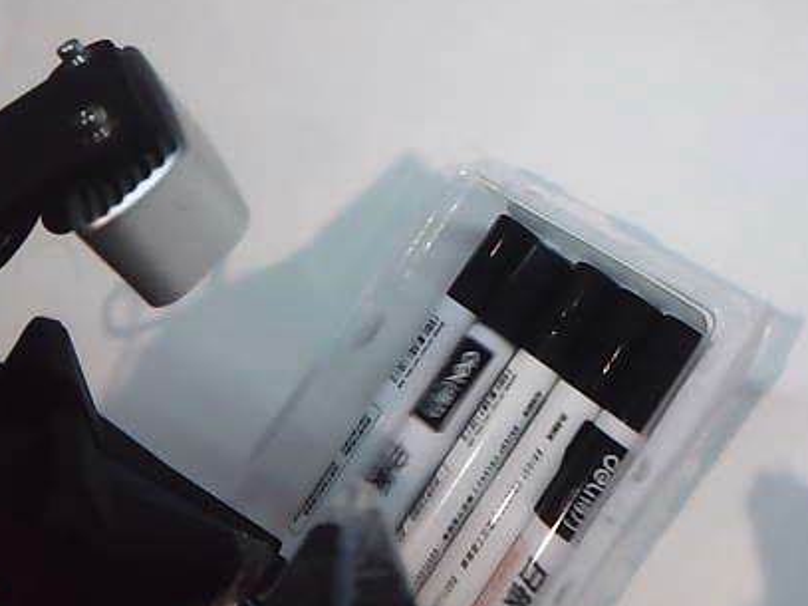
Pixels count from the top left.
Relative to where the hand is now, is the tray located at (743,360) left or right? right
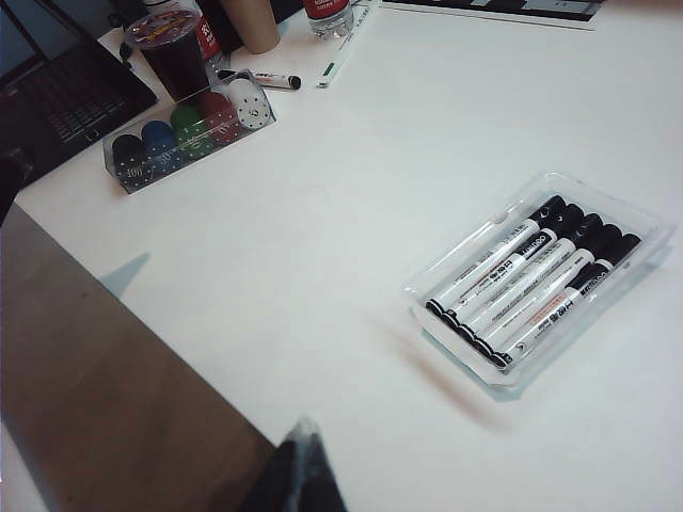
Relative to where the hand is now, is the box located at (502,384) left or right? right
